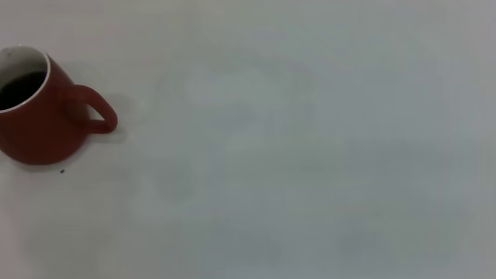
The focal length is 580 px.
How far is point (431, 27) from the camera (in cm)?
65.5
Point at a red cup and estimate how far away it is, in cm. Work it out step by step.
Pixel: (35, 122)
Edges: (4, 153), (65, 73)
Apparent span = √((65 - 4)² + (153 - 73)²) = 101 px
Real span ≈ 10.0 cm
Distance = focal length × real span / apparent span = 580 × 10.0 / 101 = 57.4 cm
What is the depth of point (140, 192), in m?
0.57
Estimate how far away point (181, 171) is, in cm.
57.6
